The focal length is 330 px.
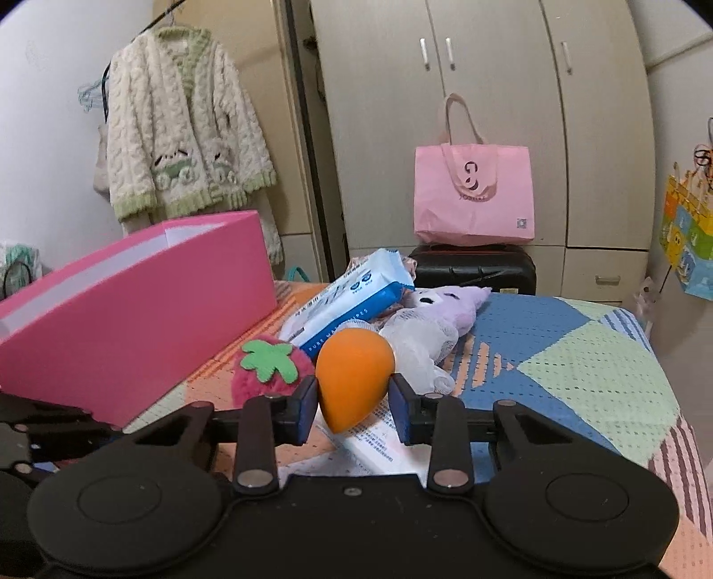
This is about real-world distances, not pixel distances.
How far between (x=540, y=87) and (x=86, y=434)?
1101mm

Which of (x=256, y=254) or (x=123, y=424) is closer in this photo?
(x=123, y=424)

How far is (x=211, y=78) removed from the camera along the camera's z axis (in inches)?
32.13

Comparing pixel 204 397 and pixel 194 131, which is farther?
pixel 194 131

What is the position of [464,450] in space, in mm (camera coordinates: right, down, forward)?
(26, 32, 68)

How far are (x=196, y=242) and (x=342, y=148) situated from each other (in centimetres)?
79.8

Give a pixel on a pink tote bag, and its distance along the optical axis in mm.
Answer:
(474, 195), 761 mm

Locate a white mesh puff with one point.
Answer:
(418, 343)

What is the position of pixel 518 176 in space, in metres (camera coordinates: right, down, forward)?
(0.421, -0.334, 0.713)

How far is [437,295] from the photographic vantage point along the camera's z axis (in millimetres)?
250

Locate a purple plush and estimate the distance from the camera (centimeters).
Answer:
(454, 302), 23.9 centimeters

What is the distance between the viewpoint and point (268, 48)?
0.896 metres

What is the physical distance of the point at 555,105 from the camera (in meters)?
0.672

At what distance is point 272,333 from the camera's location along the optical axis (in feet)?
1.037

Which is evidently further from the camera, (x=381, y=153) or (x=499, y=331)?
(x=381, y=153)

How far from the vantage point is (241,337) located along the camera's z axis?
317 mm

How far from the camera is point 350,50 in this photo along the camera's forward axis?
0.762m

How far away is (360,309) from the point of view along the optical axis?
0.223m

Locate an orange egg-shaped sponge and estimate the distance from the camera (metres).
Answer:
(355, 379), 0.145 metres

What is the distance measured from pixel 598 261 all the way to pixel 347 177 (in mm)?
841

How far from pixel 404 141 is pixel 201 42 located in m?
0.760
